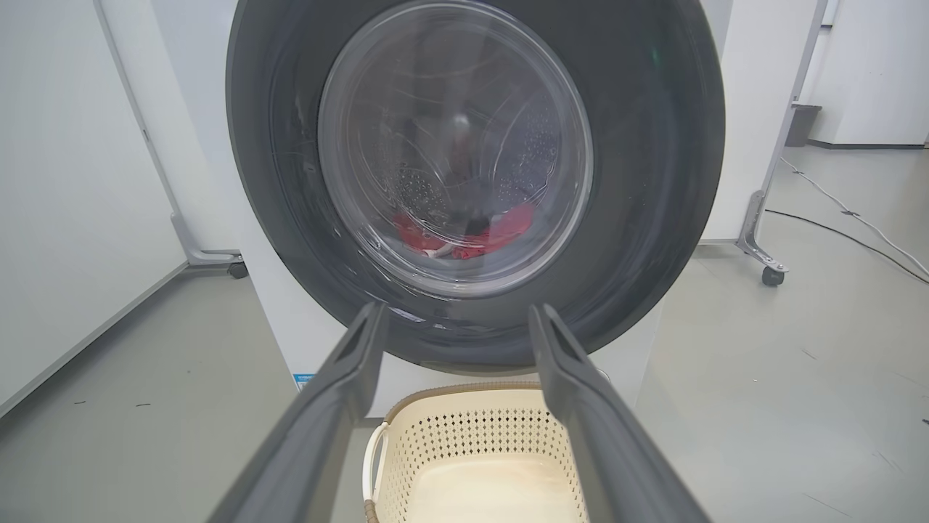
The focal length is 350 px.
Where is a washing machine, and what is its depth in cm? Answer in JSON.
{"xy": [472, 142], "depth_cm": 45.4}
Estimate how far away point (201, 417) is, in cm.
68.7
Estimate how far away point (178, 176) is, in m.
1.06
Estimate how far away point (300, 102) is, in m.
0.39
